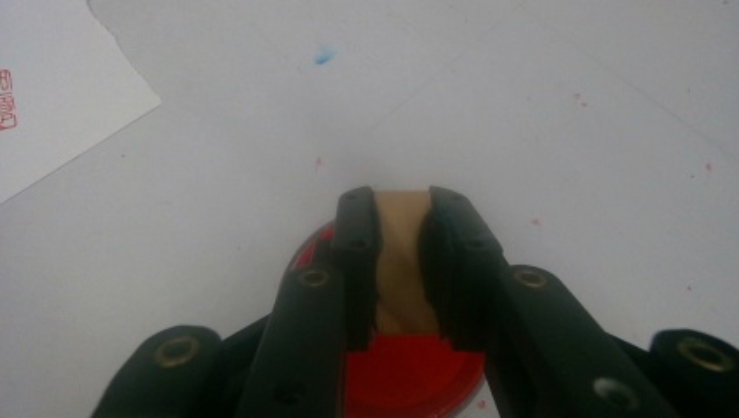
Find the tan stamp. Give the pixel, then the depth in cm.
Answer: (401, 262), 9.5 cm
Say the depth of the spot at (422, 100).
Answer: Looking through the camera, the spot at (422, 100) is about 18.8 cm away.
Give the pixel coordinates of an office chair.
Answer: There isn't an office chair in this view.
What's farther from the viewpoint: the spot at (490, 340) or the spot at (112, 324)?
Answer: Comparing how far the spot at (490, 340) and the spot at (112, 324) are from the camera, the farther is the spot at (112, 324).
